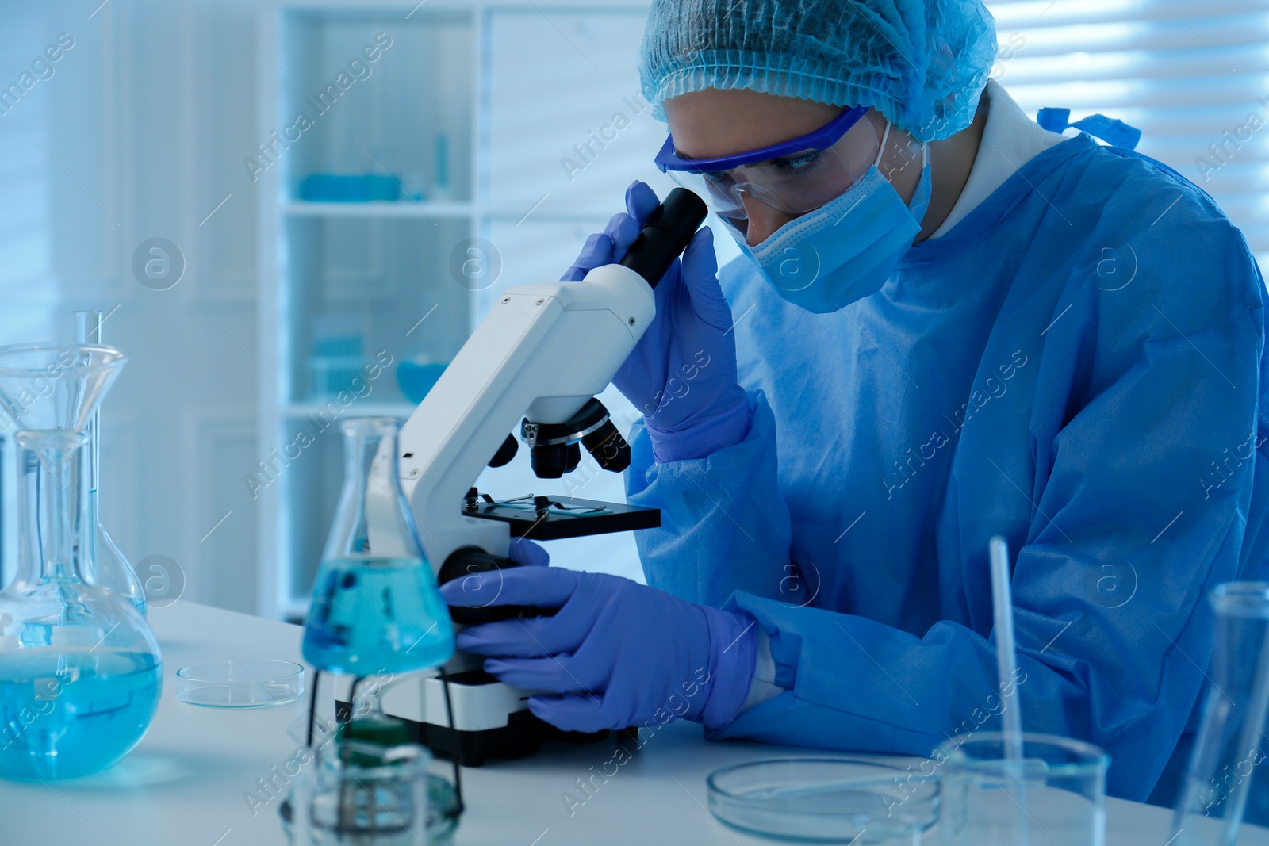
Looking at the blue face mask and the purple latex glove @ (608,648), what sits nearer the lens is the purple latex glove.
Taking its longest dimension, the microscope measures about 33 centimeters.
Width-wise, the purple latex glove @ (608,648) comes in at 8 centimeters.
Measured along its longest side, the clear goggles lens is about 15 centimeters.
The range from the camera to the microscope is 94 centimeters.
